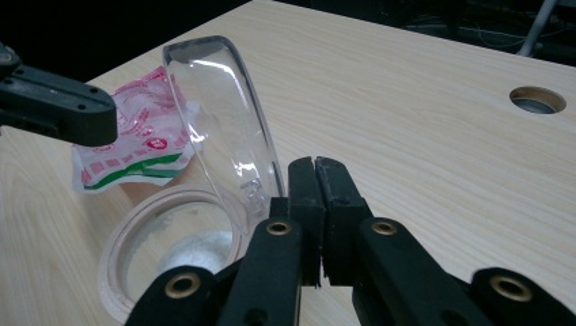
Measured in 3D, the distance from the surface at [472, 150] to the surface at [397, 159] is 71 mm.
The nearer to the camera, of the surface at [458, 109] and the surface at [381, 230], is the surface at [381, 230].
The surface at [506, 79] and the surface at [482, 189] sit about 178 mm from each other.
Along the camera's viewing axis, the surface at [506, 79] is 345 mm out.
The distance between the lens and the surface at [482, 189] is 250 mm.
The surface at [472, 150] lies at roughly 281 mm from the camera.
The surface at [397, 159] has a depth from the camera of 285 mm.
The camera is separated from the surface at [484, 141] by 286 mm.
